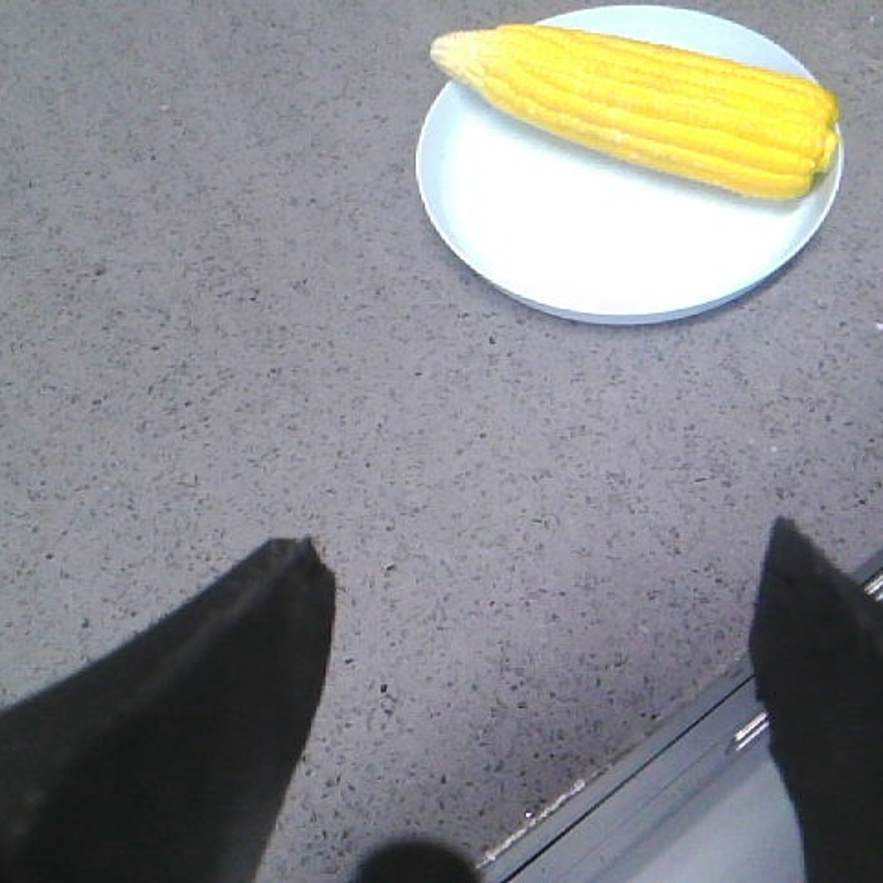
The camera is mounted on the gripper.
The camera's distance to the corn comes out to 0.367 m.
In real life, the corn is about 0.185 m long.
To grasp the corn, the gripper must open about 0.048 m.
